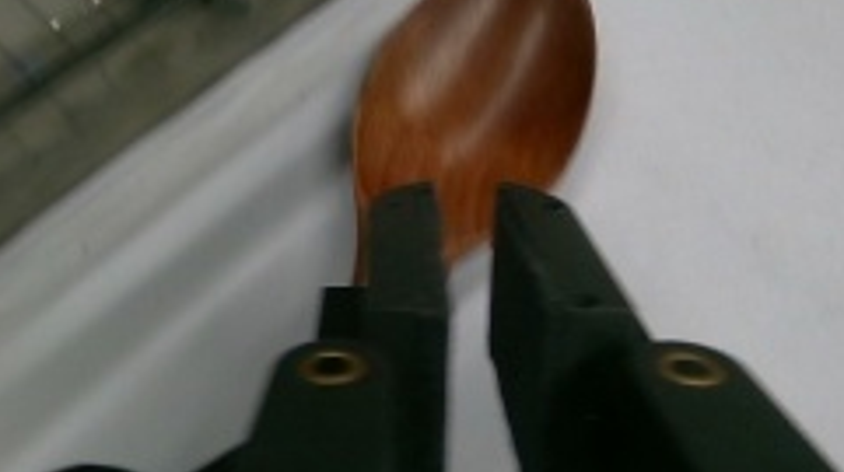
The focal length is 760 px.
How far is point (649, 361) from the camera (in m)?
0.071
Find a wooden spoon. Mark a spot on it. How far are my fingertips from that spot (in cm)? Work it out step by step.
Where the fingertips would meet: at (465, 242), depth ~ 11.2 cm
Wooden spoon: at (474, 99), depth ~ 14.4 cm
Ahead = object depth - fingertip depth = 14.4 - 11.2 = 3.2 cm
Right of the fingertips ~ 0.5 cm
Down from the fingertips ~ -2.5 cm
Total distance = sqrt(ahead**2 + right**2 + down**2) = sqrt(3.2**2 + 0.5**2 + (-2.5)**2) = 4.1 cm
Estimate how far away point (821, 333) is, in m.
0.138
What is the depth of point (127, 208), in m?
0.143
